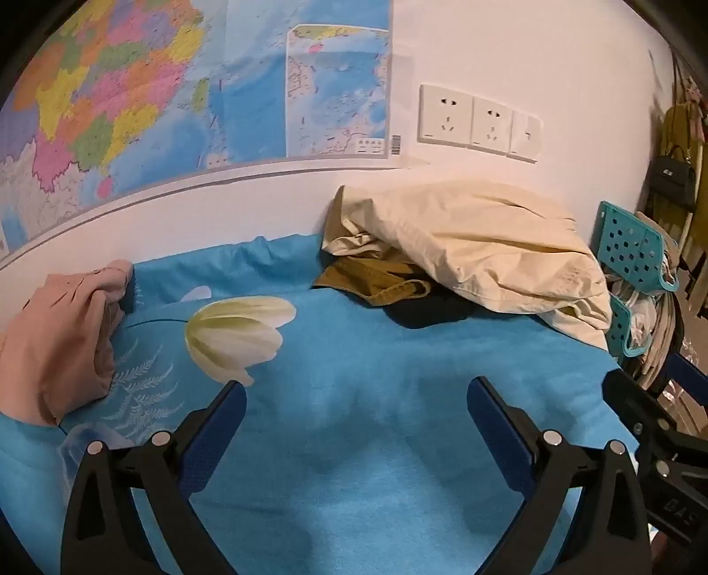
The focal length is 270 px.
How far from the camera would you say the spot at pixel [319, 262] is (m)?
Maybe 0.356 m.
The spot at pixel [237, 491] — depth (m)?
It's roughly 0.147 m from the lens.
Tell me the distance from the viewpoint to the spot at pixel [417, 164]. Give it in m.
It's 0.335 m away.
